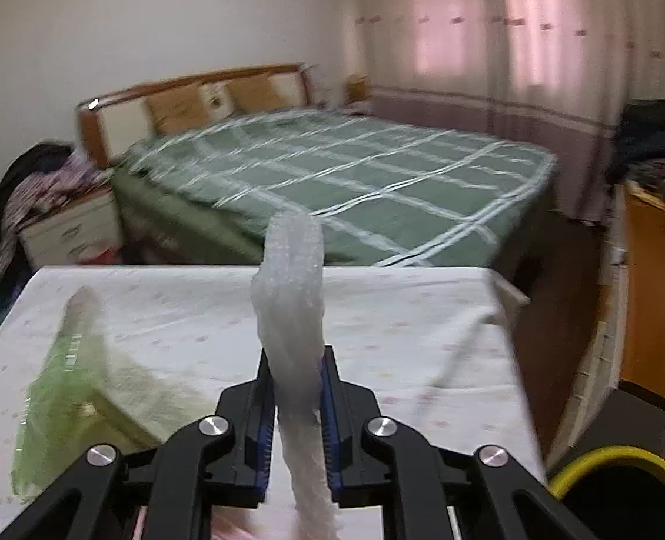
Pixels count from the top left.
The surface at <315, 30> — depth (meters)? The camera is 2.834 meters from the surface at <315, 30>.
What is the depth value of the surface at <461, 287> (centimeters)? That's 37.7 centimeters.
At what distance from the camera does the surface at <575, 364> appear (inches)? Maybe 50.8 inches.
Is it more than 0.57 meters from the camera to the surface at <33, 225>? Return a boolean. true
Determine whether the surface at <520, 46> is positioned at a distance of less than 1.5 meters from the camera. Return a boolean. false
